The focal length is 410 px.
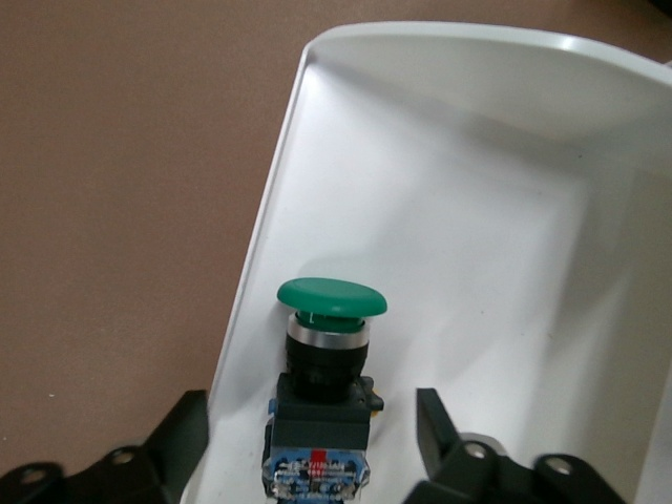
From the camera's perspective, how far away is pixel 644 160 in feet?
0.540

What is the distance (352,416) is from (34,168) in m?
0.224

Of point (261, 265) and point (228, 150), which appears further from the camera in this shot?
point (228, 150)

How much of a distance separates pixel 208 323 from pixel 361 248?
4.79 inches

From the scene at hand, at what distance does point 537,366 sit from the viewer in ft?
0.600

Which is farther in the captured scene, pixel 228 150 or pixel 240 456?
pixel 228 150

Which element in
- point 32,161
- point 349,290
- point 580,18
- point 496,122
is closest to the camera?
point 349,290

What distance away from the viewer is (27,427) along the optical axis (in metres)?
0.239

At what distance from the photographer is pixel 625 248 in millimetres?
171

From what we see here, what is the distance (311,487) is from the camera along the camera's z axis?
0.140 metres

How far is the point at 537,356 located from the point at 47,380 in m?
0.269

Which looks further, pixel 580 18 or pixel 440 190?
pixel 580 18

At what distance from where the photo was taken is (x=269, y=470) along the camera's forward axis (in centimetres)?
13.9

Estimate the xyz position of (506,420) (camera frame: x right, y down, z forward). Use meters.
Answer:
(0.078, 0.077, 0.186)

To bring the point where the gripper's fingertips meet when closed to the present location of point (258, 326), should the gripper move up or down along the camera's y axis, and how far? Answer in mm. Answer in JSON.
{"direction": "up", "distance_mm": 29}

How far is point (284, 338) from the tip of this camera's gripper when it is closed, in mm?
28

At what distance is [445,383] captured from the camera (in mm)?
189

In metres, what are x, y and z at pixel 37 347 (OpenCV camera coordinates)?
(-0.176, 0.055, 0.236)

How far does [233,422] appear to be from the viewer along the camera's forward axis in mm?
175

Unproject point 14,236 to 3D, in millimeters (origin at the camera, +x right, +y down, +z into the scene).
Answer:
(-185, -10, 230)

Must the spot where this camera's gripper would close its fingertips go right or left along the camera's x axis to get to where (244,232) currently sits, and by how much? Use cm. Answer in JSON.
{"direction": "left", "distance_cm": 4.6}

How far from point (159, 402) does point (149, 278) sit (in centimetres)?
7.7

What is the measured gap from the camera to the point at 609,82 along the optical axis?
12.4 cm

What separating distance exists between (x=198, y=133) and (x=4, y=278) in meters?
0.139

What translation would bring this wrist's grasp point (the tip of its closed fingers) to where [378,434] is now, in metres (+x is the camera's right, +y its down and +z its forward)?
(0.029, 0.024, 0.023)

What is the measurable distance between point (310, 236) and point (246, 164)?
3.68 inches

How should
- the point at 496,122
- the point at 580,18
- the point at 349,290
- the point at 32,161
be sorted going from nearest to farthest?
the point at 349,290 → the point at 496,122 → the point at 32,161 → the point at 580,18
